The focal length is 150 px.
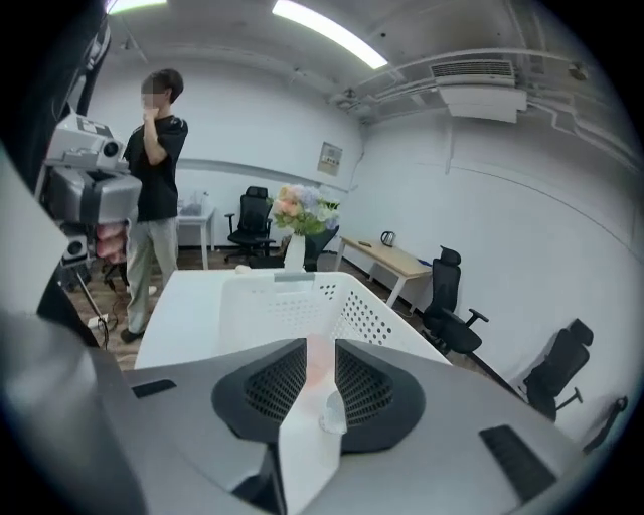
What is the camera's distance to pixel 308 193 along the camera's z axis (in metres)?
0.413

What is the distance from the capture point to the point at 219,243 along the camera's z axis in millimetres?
2305

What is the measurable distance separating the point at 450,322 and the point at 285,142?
3126 millimetres

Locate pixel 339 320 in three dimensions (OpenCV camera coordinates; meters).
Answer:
(0.047, 0.135, 0.341)

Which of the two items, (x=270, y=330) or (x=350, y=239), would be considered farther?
(x=350, y=239)

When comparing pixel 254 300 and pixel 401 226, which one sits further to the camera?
pixel 401 226

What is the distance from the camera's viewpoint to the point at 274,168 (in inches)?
85.26

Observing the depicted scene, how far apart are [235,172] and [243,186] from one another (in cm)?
24.5

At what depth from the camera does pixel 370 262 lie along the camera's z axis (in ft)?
9.122

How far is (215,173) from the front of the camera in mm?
1821

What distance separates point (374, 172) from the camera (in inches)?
99.77

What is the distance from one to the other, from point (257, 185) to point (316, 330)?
2.546 metres

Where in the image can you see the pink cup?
(316, 363)

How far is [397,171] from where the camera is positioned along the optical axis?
216.8cm

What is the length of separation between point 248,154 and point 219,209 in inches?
37.73

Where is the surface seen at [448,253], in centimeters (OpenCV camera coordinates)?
(134.4, -9.0, 131.0)

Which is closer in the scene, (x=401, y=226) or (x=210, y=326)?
(x=210, y=326)

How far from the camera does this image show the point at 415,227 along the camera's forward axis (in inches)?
80.70
